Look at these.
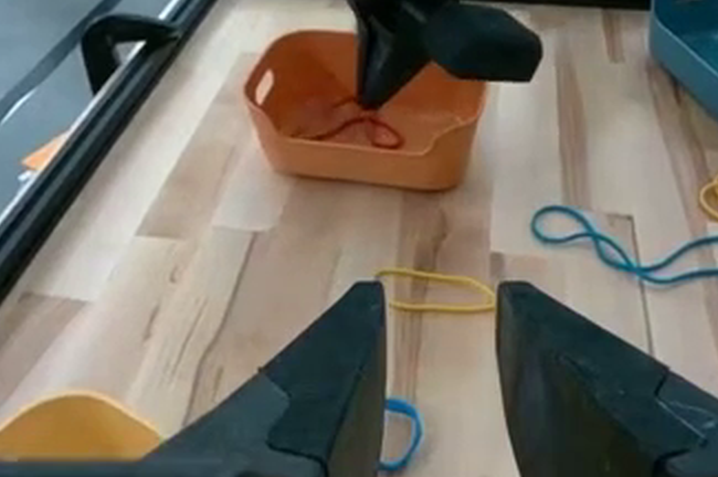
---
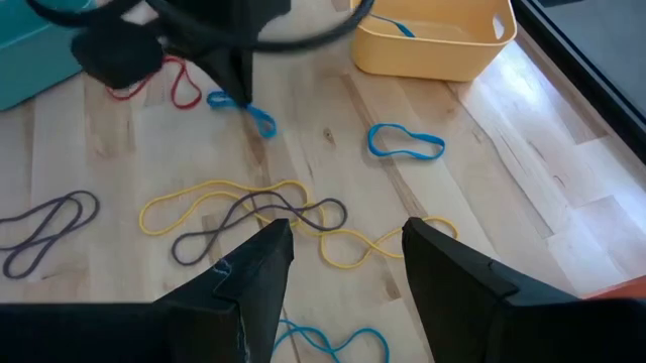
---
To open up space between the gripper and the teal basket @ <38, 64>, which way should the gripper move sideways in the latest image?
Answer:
right
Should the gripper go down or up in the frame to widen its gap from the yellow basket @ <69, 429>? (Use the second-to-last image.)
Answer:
up
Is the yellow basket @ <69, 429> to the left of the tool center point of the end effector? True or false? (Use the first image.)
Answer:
true
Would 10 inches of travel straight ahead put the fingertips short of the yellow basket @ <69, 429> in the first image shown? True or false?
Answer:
false
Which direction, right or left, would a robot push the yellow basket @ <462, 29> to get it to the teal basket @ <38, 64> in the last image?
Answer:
left
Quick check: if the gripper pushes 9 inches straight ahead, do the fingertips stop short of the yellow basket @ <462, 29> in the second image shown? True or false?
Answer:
true
